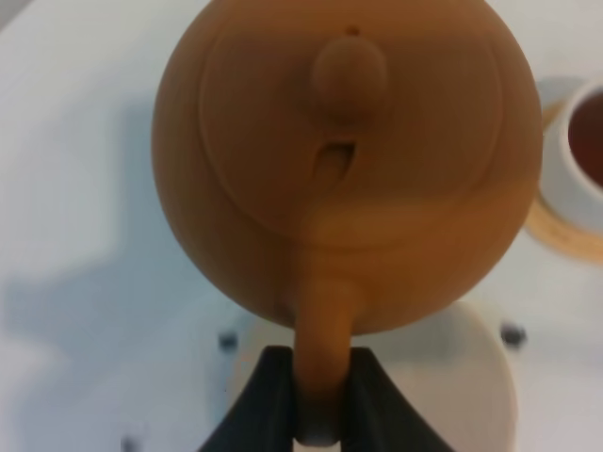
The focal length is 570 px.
For the spot at pixel (335, 372) versus the spot at pixel (57, 242), the deeper object is the spot at pixel (57, 242).
The saucer located at (476, 376) sits 9 in from the camera.
The spot at pixel (575, 431) appears at a camera distance of 8 in.
The distance from the camera to the spot at pixel (231, 379) is 9 in.
Relative to the camera, the spot at pixel (85, 424) sits at a depth of 9 in.
The camera is separated from the spot at pixel (517, 329) by 9 in.
